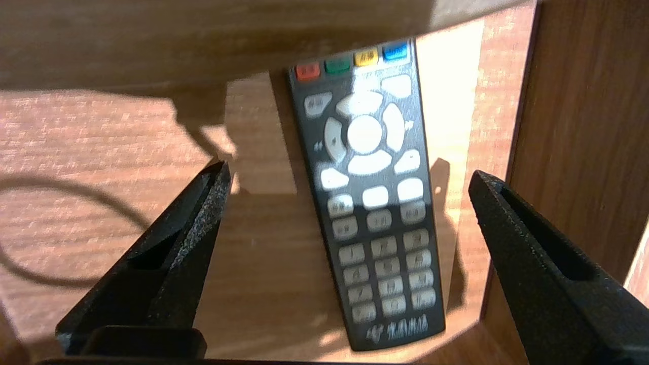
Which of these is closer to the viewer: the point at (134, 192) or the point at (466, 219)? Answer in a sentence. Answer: Comparing the point at (134, 192) and the point at (466, 219), the smaller distance from the camera belongs to the point at (134, 192).
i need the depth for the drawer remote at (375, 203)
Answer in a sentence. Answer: The drawer remote at (375, 203) lies at roughly 14.6 centimetres from the camera.
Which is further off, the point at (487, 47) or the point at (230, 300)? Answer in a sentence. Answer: Of the point at (487, 47) and the point at (230, 300), the one sitting further away is the point at (230, 300).
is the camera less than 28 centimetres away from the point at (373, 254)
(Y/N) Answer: Y
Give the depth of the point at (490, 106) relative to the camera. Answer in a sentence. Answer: The estimated depth of the point at (490, 106) from the camera is 14.9 centimetres.
